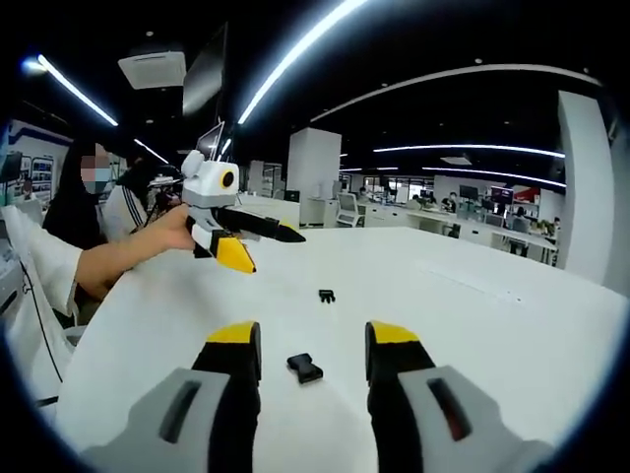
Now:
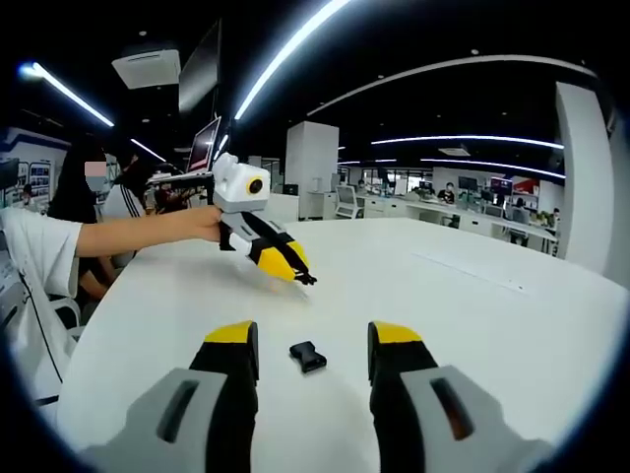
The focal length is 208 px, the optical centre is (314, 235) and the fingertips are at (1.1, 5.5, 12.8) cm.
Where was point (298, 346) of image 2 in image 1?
[296, 358]
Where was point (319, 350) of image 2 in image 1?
[315, 362]
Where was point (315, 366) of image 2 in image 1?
[312, 377]
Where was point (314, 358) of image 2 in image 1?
[311, 370]
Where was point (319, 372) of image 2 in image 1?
[316, 384]
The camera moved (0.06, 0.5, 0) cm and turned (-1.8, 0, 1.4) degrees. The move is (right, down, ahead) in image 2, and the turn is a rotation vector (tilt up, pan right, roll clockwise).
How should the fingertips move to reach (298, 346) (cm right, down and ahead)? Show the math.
Same point in image 1: (296, 358)
Lens distortion: too large to triangulate
Estimated depth ≈ 16.1 cm
Right of the camera ≈ -1.4 cm
Down from the camera ≈ 9.6 cm
Offset = (right, down, depth) - fingertips = (-1.4, 9.6, 16.1) - (1.1, 5.5, 12.8) = (-2.5, 4.1, 3.3) cm
Between the fingers? no
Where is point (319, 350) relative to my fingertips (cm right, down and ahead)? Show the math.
Same point in image 1: (315, 362)
Lens distortion: too large to triangulate
Estimated depth ≈ 17.1 cm
Right of the camera ≈ 0.5 cm
Down from the camera ≈ 10.6 cm
Offset = (right, down, depth) - fingertips = (0.5, 10.6, 17.1) - (1.1, 5.5, 12.8) = (-0.6, 5.1, 4.3) cm
Between the fingers? no
